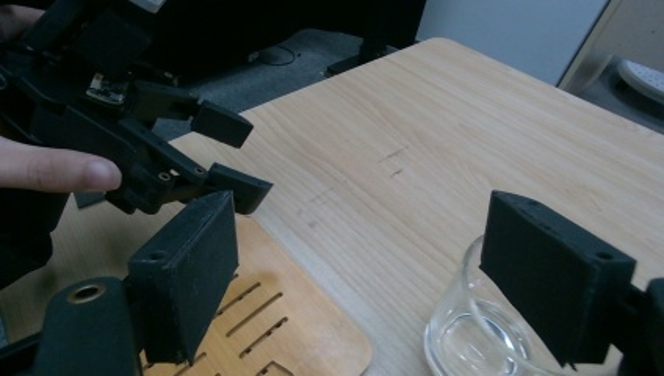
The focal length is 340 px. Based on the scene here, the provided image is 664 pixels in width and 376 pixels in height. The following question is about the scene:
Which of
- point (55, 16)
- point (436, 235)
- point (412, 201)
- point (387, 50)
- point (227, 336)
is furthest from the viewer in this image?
point (387, 50)

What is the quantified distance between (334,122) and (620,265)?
1.065ft

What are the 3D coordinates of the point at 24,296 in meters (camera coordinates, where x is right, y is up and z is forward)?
(-0.201, -0.072, 0.222)

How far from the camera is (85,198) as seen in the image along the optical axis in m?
0.275

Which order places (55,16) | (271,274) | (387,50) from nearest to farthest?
1. (55,16)
2. (271,274)
3. (387,50)

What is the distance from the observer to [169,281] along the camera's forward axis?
0.060 meters

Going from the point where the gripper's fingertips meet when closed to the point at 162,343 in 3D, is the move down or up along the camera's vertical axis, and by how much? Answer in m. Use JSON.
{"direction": "down", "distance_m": 0.023}

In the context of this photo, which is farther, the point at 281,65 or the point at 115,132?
the point at 281,65

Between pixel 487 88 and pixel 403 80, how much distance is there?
11.2 centimetres

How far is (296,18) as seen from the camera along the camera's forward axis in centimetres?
154.8

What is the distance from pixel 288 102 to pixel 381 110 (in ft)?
0.349

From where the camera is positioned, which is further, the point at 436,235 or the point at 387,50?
the point at 387,50

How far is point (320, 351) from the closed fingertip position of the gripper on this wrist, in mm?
125

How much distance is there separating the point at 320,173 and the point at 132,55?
0.188 m

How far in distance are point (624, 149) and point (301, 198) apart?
36.2 centimetres

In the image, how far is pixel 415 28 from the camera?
1455 mm

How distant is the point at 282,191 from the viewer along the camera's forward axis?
11.72 inches

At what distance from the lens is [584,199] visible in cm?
31.5

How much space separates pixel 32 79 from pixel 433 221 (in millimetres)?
266

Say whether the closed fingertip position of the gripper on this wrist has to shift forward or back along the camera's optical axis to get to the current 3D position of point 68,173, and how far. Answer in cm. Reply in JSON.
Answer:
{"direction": "forward", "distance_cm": 3.1}

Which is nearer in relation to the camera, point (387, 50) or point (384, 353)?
point (384, 353)

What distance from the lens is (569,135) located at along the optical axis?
38.4 centimetres

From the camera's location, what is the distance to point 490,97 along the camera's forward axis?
42.7 centimetres

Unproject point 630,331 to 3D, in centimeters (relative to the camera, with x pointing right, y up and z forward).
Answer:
(5.4, -2.6, 6.0)

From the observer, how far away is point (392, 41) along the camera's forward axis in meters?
1.493

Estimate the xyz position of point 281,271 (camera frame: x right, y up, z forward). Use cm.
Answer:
(-3.4, -5.7, 23.1)

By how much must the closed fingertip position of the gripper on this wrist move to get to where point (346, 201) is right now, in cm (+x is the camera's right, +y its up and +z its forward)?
(0.5, -0.5, 18.3)
